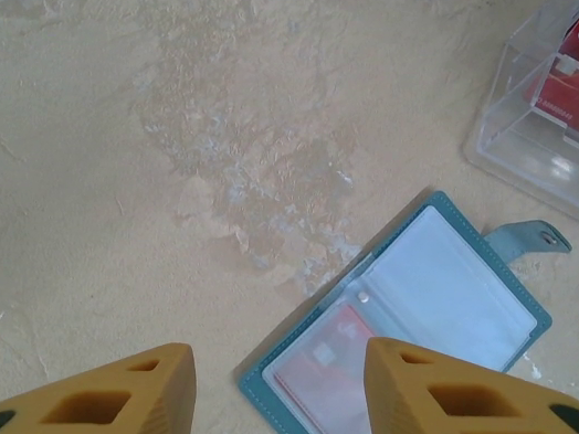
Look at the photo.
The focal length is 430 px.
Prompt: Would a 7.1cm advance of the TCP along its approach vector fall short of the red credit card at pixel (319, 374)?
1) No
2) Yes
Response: 2)

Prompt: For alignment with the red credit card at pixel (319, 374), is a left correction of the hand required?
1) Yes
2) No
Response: 2)

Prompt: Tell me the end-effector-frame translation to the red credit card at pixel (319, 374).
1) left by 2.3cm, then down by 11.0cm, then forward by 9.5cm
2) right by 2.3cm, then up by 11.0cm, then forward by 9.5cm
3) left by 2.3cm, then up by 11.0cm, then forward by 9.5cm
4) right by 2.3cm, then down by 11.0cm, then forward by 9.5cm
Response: 4)

